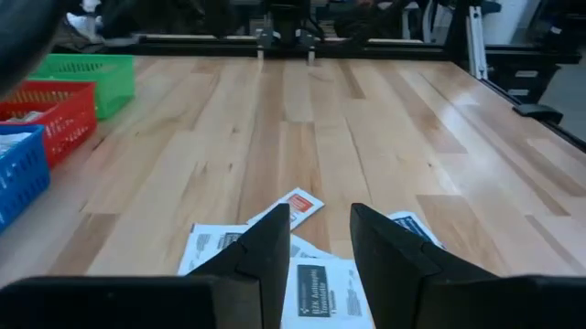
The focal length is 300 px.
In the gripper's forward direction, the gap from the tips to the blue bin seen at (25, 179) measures 5.1 inches.
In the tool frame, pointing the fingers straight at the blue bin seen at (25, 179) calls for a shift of 9.3 inches left and 1.5 inches down.
